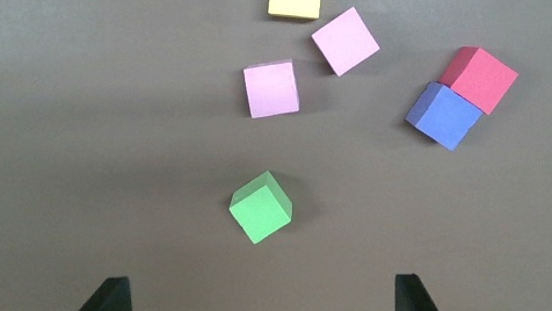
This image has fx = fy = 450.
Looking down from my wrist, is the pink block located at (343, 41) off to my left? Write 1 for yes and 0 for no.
0
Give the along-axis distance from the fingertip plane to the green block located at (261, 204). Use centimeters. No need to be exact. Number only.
41
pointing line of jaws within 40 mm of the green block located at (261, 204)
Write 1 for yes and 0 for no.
0
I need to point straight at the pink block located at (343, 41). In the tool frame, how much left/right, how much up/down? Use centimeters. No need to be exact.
7 right; 11 up
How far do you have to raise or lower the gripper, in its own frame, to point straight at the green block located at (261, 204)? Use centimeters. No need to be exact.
10 down
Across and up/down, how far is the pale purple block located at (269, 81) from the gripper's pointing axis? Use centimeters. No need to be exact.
2 left; 6 up
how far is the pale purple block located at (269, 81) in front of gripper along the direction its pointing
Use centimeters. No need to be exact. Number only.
40
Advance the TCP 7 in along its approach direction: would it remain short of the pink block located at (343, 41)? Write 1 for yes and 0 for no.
1
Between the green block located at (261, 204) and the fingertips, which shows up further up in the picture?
the green block located at (261, 204)
